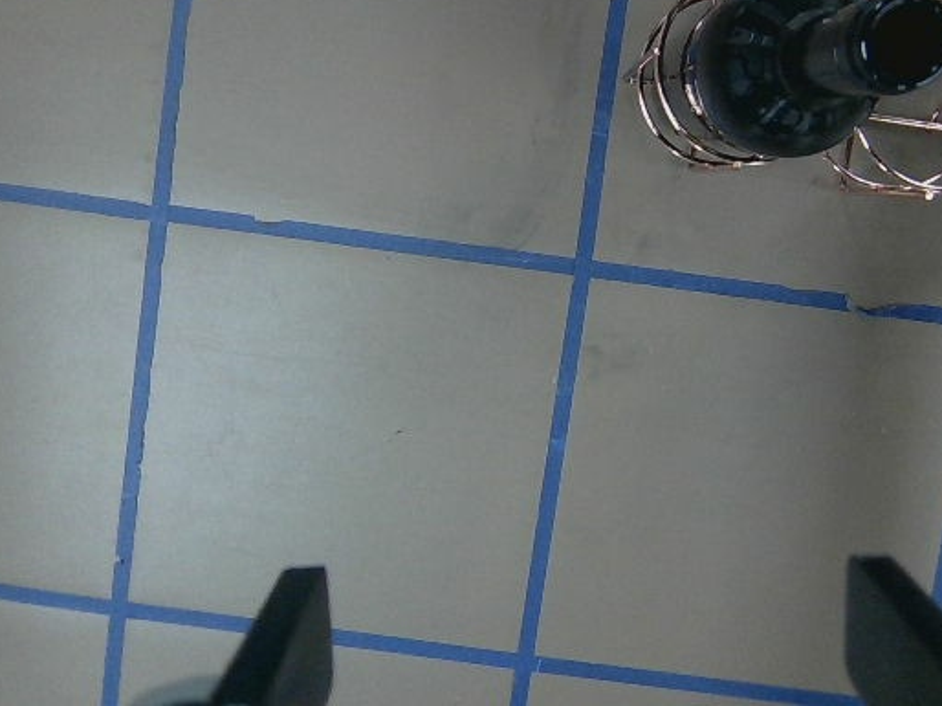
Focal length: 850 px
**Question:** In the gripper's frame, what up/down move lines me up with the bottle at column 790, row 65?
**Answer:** up: 115 mm

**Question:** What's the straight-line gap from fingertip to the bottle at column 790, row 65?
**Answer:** 199 mm

